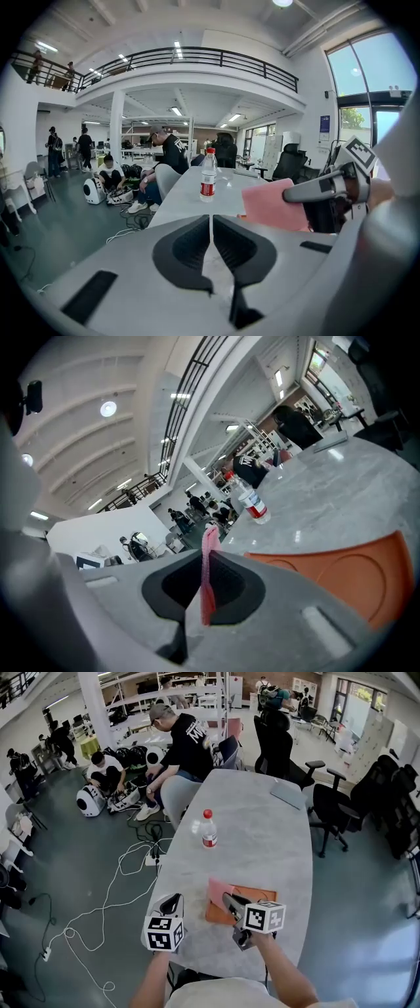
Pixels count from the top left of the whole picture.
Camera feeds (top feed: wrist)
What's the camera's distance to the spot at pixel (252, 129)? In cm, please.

About 485.7 cm

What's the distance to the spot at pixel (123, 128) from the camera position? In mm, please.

About 2895 mm

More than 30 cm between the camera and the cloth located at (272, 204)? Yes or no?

No

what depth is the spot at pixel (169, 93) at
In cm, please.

About 265.1 cm

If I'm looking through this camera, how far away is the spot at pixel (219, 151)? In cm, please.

About 142.4 cm

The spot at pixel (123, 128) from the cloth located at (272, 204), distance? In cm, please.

About 456.9 cm

